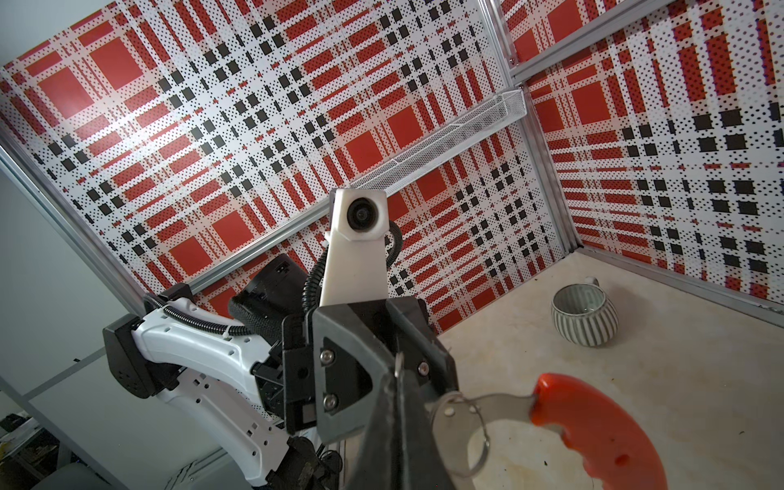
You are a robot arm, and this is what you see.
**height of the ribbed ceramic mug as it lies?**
~79 millimetres

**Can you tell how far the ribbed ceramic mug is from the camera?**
~467 millimetres

